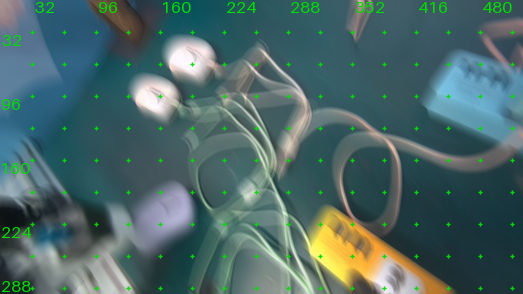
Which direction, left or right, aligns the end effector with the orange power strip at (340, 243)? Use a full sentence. Aligning the TCP with the orange power strip at (340, 243) requires a shift to the right.
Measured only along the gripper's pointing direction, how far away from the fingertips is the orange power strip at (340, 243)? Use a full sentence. Counting only the direction the gripper points, the orange power strip at (340, 243) is ahead of the jaw tips by 9.3 cm.
